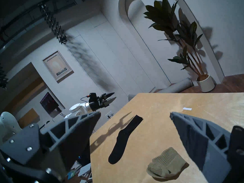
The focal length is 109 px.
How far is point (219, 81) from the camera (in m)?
1.539
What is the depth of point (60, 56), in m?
2.131
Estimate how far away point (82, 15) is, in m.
2.402
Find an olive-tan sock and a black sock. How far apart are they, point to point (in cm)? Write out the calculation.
Olive-tan sock: at (166, 165), depth ≈ 27.8 cm
Black sock: at (125, 139), depth ≈ 53.2 cm
Gap across the image ≈ 14.5 cm
Depth gap = 53.2 - 27.8 = 25.4 cm
Distance = sqrt(gap across the image^2 + depth gap^2) = sqrt(14.5^2 + 25.4^2) = 29.2 cm
